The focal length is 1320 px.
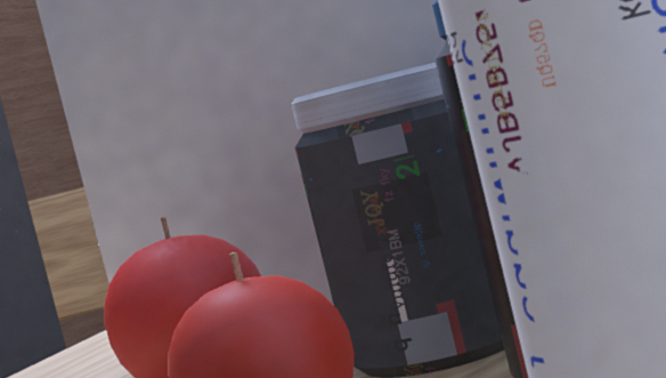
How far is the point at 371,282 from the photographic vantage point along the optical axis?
1.727ft

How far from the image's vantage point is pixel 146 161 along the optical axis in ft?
2.326

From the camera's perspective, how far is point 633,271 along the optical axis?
0.246 metres

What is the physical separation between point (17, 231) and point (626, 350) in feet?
3.894

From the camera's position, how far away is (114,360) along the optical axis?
769mm

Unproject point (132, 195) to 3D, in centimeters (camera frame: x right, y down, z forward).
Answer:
(-10.9, 0.4, 71.9)

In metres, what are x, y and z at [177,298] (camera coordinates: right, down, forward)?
(-0.068, 0.048, 0.577)

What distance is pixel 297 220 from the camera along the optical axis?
2.174 feet

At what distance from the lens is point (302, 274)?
0.667 metres

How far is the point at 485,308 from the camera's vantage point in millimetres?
526

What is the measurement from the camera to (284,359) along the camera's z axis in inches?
17.18

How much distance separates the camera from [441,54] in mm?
450

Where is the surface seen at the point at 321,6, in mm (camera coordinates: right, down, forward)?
(-6, -87, 632)

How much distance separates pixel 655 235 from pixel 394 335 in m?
0.287

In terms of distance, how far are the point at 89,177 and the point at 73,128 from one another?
1.13 inches

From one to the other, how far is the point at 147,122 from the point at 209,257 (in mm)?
138

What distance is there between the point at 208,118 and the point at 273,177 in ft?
0.159
